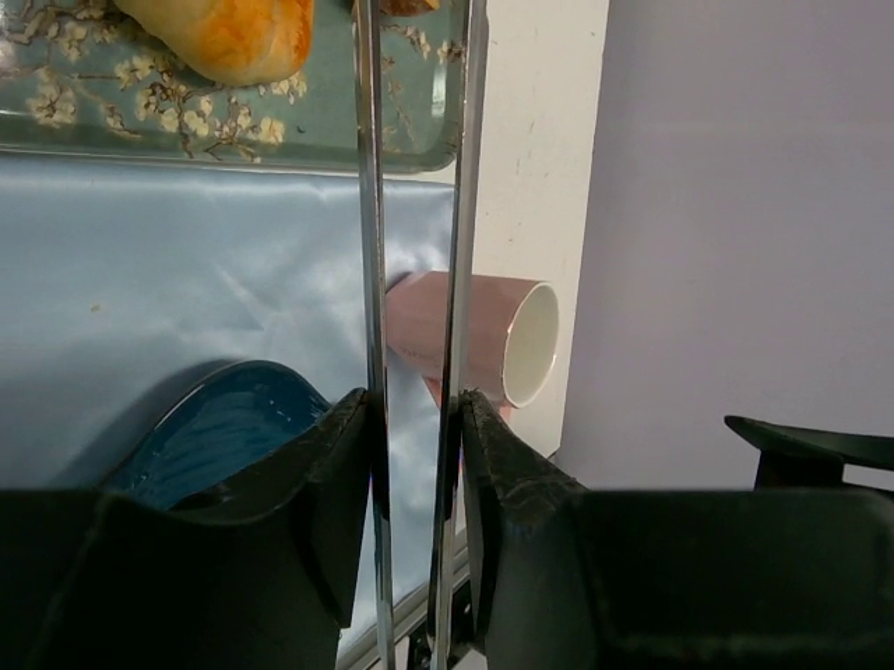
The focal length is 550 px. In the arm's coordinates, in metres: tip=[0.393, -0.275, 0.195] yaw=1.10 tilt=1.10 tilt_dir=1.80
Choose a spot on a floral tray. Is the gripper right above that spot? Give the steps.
Floral tray: at (91, 87)
Spot straight below the gripper: (103, 319)
Error right in the image: about 0.007 m, ignoring height (the point only appears left of the landing spot because of the viewpoint)
Error up in the image: about 0.096 m
Image right, in the arm's axes = (cos(yaw), sin(yaw)) = (cos(1.10), sin(1.10)) = (0.454, 0.891)
Image up, in the arm's axes = (-sin(yaw), cos(yaw)) = (-0.891, 0.454)
Move = error right * image right + error up * image up = 0.007 * (0.454, 0.891) + 0.096 * (-0.891, 0.454) = (-0.082, 0.050) m
Target = tip + move = (0.393, -0.275) + (-0.082, 0.050) = (0.311, -0.225) m
Length of the move = sqrt((-0.082)^2 + 0.050^2) = 0.096 m
Lined up (within 0.02 m)? 0.096 >= 0.02, so no
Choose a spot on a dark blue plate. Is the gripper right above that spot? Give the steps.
Dark blue plate: at (253, 405)
Spot straight below the gripper: (103, 319)
Error right in the image: about 0.059 m
Error up in the image: about -0.055 m
Image right, in the arm's axes = (cos(yaw), sin(yaw)) = (cos(1.10), sin(1.10)) = (0.454, 0.891)
Image up, in the arm's axes = (-sin(yaw), cos(yaw)) = (-0.891, 0.454)
Move = error right * image right + error up * image up = 0.059 * (0.454, 0.891) + (-0.055) * (-0.891, 0.454) = (0.076, 0.028) m
Target = tip + move = (0.393, -0.275) + (0.076, 0.028) = (0.469, -0.247) m
Length of the move = sqrt(0.076^2 + 0.028^2) = 0.081 m
Lined up (within 0.02 m)? 0.081 >= 0.02, so no
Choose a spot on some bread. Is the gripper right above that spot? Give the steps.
Bread: at (240, 42)
Spot straight below the gripper: (103, 319)
Error right in the image: about 0.049 m
Error up in the image: about 0.115 m
Image right, in the arm's axes = (cos(yaw), sin(yaw)) = (cos(1.10), sin(1.10)) = (0.454, 0.891)
Image up, in the arm's axes = (-sin(yaw), cos(yaw)) = (-0.891, 0.454)
Move = error right * image right + error up * image up = 0.049 * (0.454, 0.891) + 0.115 * (-0.891, 0.454) = (-0.080, 0.096) m
Target = tip + move = (0.393, -0.275) + (-0.080, 0.096) = (0.313, -0.179) m
Length of the move = sqrt((-0.080)^2 + 0.096^2) = 0.125 m
Lined up (within 0.02 m)? 0.125 >= 0.02, so no
